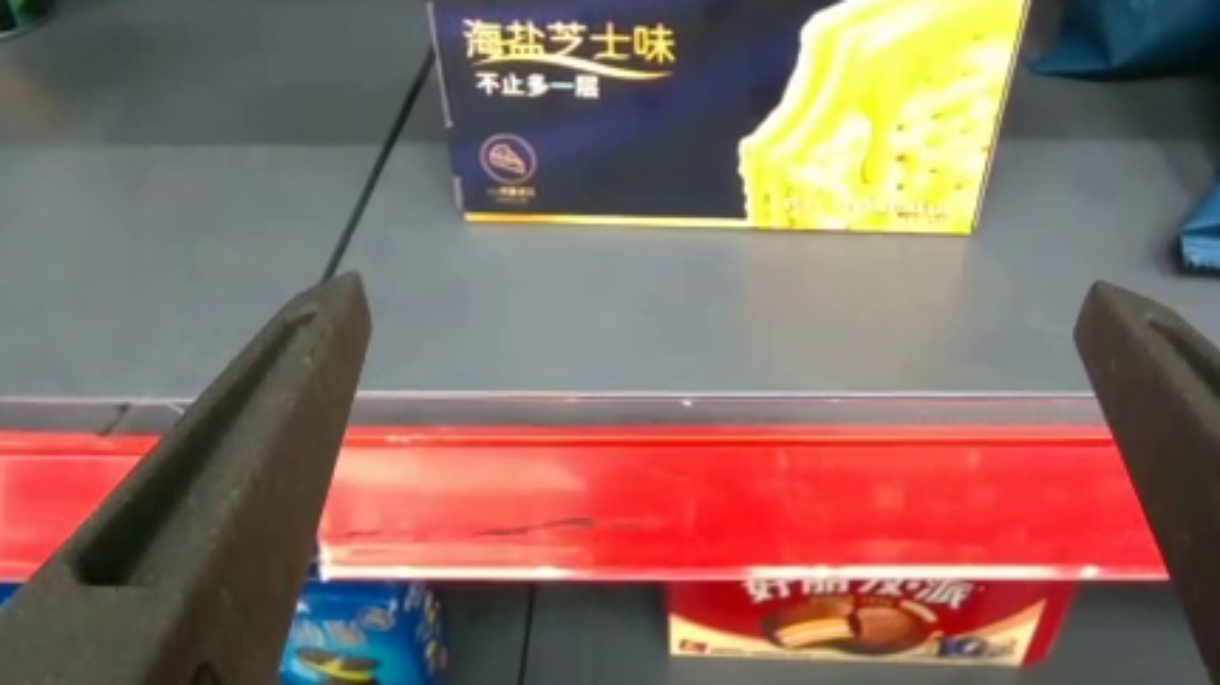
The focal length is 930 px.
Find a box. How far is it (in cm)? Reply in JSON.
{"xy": [728, 7], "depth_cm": 27.6}
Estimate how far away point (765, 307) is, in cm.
28.2
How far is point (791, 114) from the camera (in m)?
0.302
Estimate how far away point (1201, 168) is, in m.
0.349
